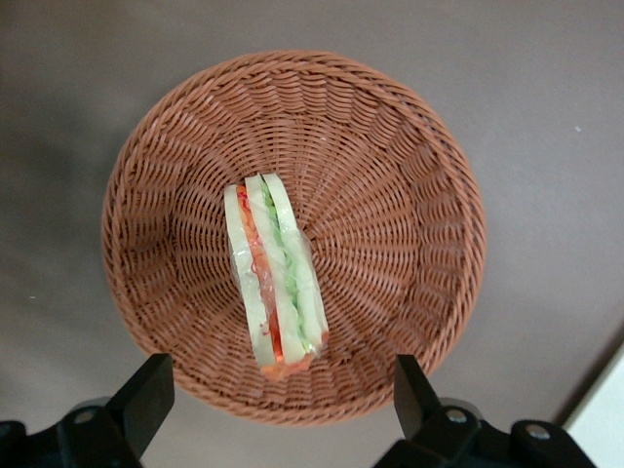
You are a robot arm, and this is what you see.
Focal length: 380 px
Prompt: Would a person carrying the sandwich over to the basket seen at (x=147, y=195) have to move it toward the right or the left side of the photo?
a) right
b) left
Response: b)

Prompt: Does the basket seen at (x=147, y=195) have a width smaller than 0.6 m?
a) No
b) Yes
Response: b)

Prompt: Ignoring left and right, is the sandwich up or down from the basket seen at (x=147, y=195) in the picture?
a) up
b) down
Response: b)

